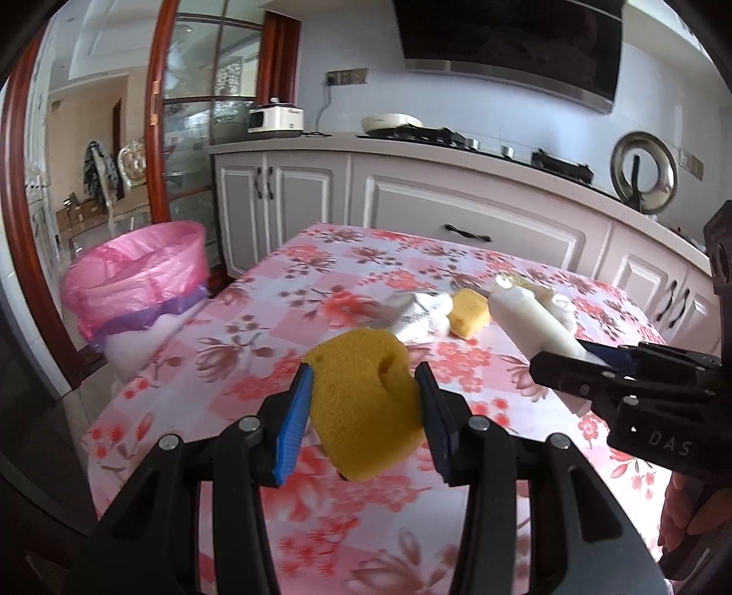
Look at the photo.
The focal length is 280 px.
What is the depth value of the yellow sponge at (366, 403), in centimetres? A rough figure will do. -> approx. 11 cm
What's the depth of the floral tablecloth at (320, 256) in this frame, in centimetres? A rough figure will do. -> approx. 46 cm
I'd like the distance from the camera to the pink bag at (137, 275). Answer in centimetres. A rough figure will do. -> approx. 24 cm
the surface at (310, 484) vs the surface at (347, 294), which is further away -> the surface at (347, 294)
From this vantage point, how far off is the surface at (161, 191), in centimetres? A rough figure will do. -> approx. 96 cm
